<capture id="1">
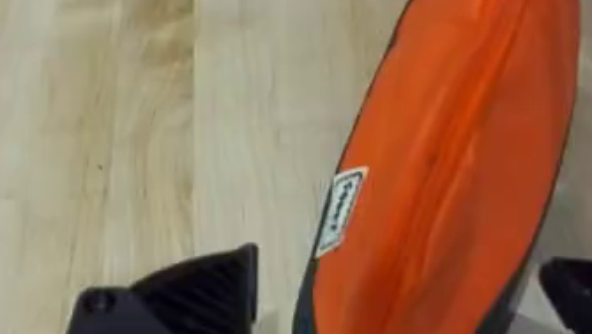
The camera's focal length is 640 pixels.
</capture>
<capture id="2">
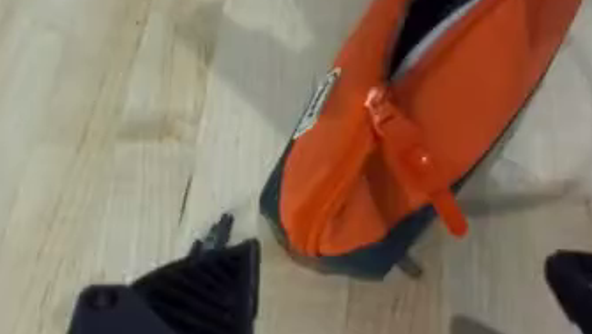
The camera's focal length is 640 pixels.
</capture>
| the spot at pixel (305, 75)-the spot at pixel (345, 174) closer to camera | spot at pixel (345, 174) |
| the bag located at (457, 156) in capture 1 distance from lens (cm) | 20.9 |
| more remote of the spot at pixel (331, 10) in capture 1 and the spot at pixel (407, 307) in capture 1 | spot at pixel (331, 10) in capture 1 |
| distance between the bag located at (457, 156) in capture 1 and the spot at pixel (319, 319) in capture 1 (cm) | 7.5 |
